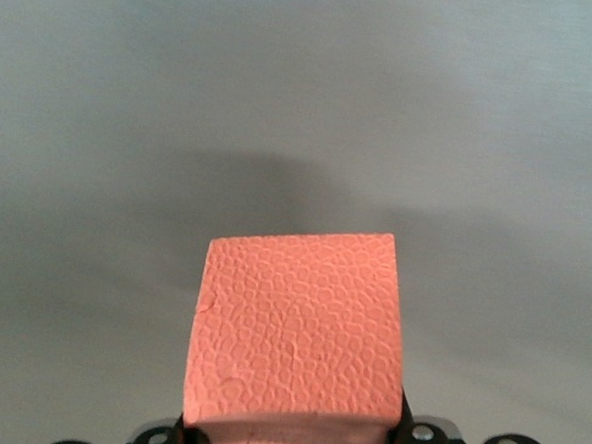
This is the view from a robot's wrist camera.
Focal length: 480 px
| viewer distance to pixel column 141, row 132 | 26 cm. |
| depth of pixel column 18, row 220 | 30 cm. |
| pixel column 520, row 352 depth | 26 cm. |
